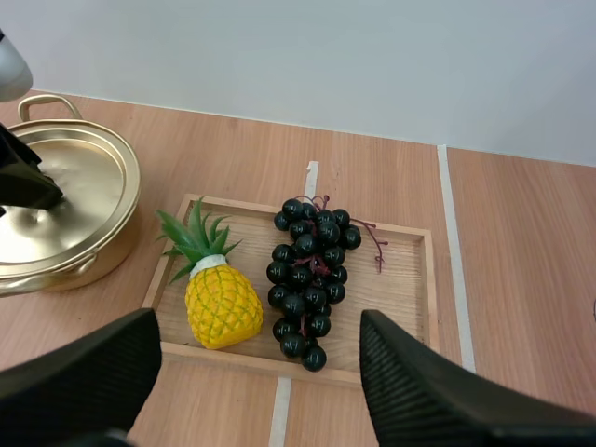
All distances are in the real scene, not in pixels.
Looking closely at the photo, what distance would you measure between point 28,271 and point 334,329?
0.826 ft

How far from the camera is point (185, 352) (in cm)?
29.5

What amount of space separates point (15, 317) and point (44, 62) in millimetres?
311

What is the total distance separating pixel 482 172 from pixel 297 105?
9.77 inches

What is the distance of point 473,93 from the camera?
0.404 meters

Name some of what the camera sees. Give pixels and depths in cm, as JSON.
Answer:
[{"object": "pineapple", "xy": [222, 305], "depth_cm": 27.5}, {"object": "wooden tray", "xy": [400, 307], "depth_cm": 34.5}]

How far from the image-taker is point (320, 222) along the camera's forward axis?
13.20 inches

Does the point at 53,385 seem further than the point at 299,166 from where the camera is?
No

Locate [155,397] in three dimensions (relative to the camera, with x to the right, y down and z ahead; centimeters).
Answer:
(-12.0, 14.1, 29.7)

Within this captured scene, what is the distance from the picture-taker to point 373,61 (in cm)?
38.6

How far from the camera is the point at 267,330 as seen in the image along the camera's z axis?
1.063 feet

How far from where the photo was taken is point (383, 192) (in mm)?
427

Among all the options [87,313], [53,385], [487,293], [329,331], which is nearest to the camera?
[53,385]

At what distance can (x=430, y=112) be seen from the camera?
43.2 centimetres

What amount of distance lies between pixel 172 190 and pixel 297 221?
0.530 feet

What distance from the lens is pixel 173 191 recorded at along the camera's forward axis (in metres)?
0.408

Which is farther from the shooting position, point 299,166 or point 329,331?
point 299,166

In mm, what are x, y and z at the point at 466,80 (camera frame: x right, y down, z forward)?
(181, -160, 391)
